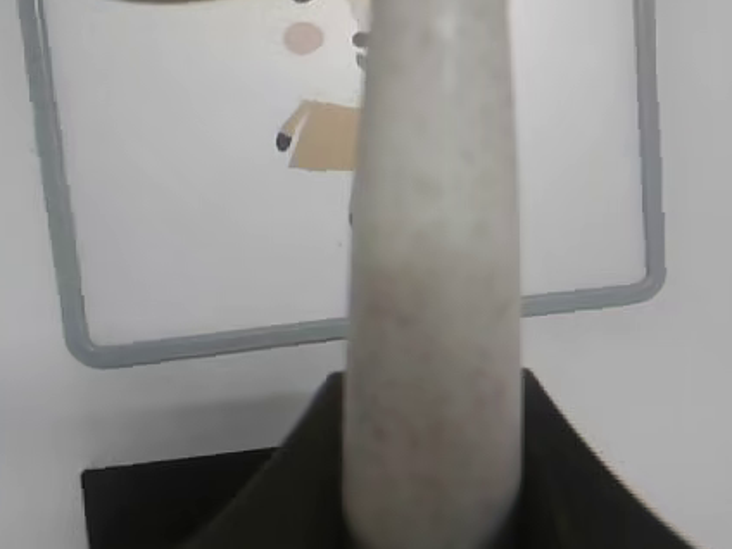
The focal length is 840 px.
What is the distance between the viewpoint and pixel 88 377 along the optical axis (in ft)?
1.05

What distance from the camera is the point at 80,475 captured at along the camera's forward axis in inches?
12.68

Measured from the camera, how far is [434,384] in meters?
0.08

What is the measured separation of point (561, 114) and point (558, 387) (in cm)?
10.5

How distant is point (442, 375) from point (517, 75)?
0.25 m

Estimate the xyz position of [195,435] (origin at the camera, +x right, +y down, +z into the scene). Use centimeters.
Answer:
(-6.3, 6.0, 32.3)

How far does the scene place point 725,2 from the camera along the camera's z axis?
30.8cm

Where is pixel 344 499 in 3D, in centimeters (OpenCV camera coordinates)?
(-0.2, 2.4, 8.9)

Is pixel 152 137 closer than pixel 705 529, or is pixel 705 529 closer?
pixel 152 137

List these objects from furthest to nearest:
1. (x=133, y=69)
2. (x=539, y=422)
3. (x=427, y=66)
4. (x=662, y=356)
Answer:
1. (x=662, y=356)
2. (x=133, y=69)
3. (x=539, y=422)
4. (x=427, y=66)

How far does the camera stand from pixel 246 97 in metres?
0.30

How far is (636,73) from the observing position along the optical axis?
1.011ft

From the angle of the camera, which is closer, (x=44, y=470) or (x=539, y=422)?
(x=539, y=422)

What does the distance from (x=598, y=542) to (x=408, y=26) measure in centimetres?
5.0

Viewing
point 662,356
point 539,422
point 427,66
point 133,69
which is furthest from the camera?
point 662,356

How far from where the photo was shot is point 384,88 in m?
0.08

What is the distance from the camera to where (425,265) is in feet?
0.26

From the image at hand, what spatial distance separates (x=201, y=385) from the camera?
32.1cm

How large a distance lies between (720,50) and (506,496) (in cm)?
27.6

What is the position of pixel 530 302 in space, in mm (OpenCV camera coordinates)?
(63, 11, 318)

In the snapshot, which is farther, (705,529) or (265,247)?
(705,529)

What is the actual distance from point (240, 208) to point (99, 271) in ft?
0.18

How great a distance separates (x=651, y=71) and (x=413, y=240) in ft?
0.86
